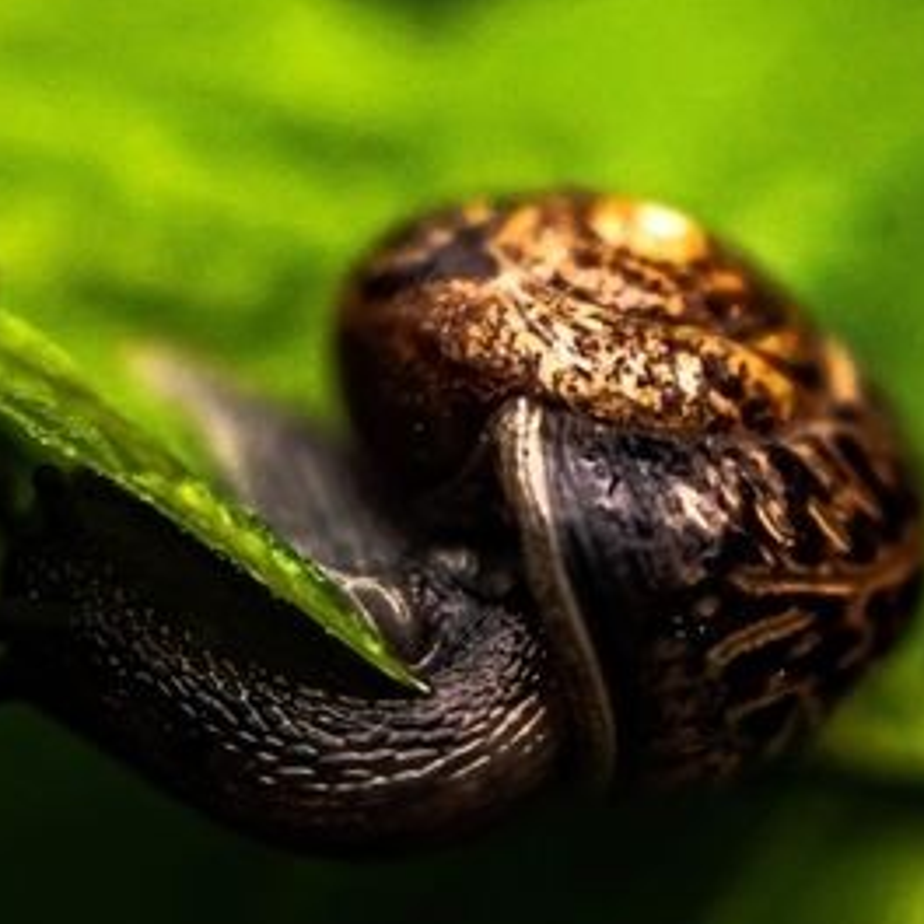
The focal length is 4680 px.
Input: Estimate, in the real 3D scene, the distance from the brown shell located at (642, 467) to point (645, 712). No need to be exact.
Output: about 9mm
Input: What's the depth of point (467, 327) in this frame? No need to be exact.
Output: about 141mm
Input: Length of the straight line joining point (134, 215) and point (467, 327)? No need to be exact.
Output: about 11mm
